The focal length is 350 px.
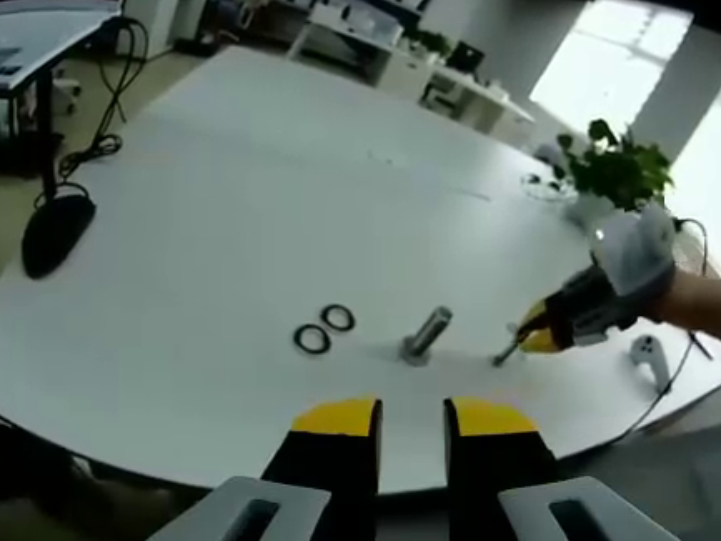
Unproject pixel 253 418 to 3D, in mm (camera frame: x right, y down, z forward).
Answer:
(-88, 119, 257)

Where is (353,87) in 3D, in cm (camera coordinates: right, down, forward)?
(-3.5, -59.2, 104.0)

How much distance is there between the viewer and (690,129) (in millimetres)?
1731

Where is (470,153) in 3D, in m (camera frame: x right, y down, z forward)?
(0.325, -0.348, 0.979)

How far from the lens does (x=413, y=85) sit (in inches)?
108.77

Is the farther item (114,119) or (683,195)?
(683,195)

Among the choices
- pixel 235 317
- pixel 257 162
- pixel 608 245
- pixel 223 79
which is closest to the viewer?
pixel 608 245

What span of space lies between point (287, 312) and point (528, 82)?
4.88 meters

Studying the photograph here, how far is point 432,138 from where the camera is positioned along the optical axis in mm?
930

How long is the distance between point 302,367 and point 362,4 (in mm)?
5325

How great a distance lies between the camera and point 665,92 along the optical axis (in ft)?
6.40

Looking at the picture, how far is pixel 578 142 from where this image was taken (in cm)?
300.7

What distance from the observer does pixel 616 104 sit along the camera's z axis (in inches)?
99.16

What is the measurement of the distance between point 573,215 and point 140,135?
1.14m

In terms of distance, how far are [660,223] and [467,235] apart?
39.9 centimetres

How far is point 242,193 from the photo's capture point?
0.45m

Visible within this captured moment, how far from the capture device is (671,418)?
41.3cm

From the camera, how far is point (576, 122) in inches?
119.82

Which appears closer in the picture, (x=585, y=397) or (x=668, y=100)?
(x=585, y=397)

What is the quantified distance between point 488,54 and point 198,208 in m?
5.87

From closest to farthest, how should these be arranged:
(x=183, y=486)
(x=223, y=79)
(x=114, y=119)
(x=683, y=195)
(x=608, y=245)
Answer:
(x=183, y=486), (x=608, y=245), (x=223, y=79), (x=114, y=119), (x=683, y=195)

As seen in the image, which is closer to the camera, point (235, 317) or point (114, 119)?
point (235, 317)

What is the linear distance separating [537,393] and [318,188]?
42.1cm
